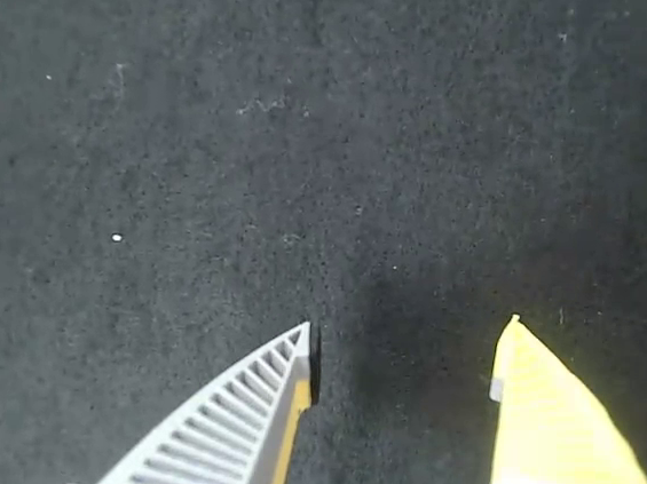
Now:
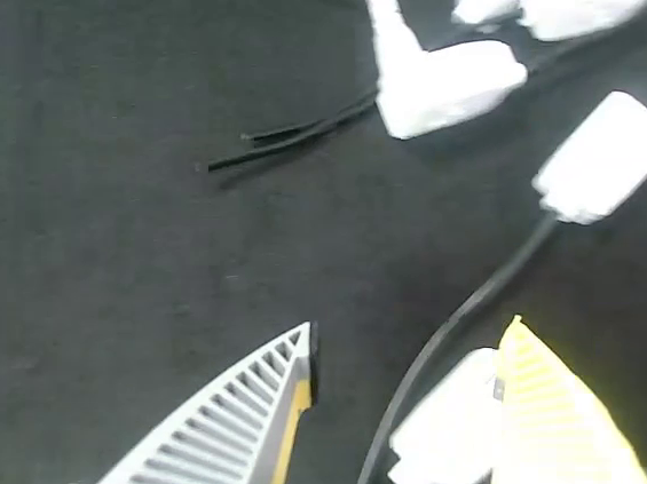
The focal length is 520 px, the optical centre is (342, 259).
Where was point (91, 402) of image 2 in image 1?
[343, 166]
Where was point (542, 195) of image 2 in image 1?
out of view
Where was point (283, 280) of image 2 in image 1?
[634, 54]
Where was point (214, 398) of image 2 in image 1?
on the gripper
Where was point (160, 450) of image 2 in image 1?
on the gripper
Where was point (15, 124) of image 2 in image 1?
out of view
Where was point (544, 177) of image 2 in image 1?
out of view
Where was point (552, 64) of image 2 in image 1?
out of view
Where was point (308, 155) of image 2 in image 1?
out of view
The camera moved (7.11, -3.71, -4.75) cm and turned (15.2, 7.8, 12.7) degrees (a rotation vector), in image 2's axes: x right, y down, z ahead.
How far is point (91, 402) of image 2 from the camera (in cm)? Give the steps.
In image 1: (343, 166)
Lens distortion: small
With the camera's turn undone = (343, 166) rotated by (-15.2, -7.8, -12.7) degrees = (267, 314)
Disparity in x = 267 - 91 = 176 px
Pixels from centre = 267 - 342 = -75 px
Depth = (focal length * move right - pixels from centre * move ahead) / disparity = (520 * 7.11 - (-75) * (-4.75)) / 176 = (3697.2 - 356.25) / 176 = 3340.95 / 176 = 19.0 cm
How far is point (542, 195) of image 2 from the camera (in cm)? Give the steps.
In image 1: out of view, so can't triangulate
Depth by eye: about 21.8 cm
